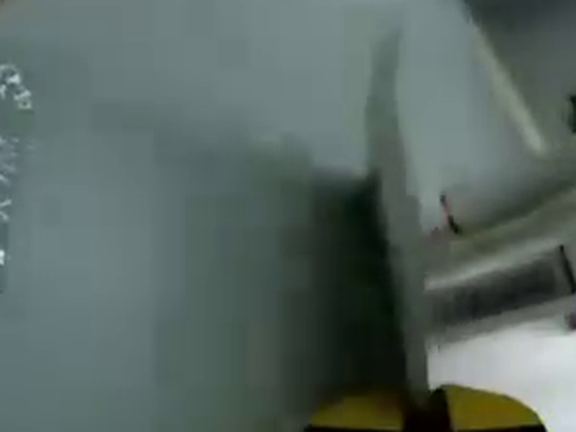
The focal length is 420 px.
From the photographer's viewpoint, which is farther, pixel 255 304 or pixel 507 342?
pixel 507 342

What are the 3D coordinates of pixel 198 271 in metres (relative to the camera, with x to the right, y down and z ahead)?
(-0.028, 0.017, 0.127)

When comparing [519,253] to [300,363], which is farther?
[519,253]

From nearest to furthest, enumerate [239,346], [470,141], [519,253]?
[239,346]
[519,253]
[470,141]

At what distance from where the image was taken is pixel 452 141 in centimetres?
38.1

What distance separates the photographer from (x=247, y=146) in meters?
0.16

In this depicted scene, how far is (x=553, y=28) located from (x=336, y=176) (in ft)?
9.40

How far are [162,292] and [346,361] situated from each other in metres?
0.08

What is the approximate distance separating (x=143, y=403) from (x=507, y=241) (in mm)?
190

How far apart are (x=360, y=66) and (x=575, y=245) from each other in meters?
0.18

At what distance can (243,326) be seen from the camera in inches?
5.13

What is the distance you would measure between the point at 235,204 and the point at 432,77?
1.130 ft

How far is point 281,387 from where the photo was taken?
0.13 m

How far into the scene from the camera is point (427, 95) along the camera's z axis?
37.2cm

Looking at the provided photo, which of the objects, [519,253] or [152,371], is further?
[519,253]

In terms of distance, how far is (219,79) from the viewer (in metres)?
0.16

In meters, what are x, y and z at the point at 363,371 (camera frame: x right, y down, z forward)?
(0.029, 0.064, 0.163)

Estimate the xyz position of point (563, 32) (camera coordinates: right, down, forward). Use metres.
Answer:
(1.723, -1.239, 2.116)

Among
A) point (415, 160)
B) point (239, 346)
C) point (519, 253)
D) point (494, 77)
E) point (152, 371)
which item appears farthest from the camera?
point (494, 77)

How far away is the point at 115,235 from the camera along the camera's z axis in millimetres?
111

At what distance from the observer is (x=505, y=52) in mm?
2397

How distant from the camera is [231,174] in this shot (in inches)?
5.99

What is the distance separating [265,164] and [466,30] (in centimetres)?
84.5
